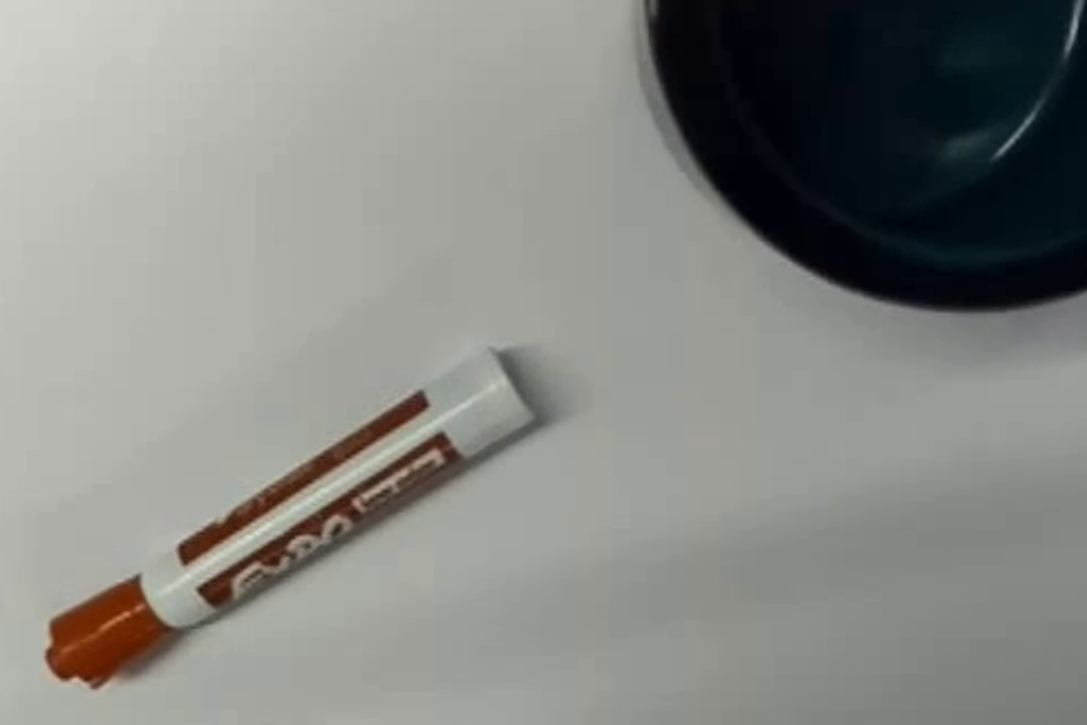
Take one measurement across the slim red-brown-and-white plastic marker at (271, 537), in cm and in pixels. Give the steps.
True size: about 12.2 cm
Edge pixels: (55, 674), (514, 383)
Size in the image = sqrt((514 - 55)^2 + (674 - 383)^2) = 543 px
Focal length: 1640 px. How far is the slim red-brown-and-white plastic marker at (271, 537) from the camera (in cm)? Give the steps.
Depth = focal length * true size / size in the image = 1640 * 12.2 / 543 = 36.8 cm
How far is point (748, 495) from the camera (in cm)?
36.3
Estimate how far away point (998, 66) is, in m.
0.33
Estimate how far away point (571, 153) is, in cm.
34.5
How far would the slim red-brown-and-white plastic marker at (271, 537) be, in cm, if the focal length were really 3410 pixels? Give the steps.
Depth = focal length * true size / size in the image = 3410 * 12.2 / 543 = 76.6 cm
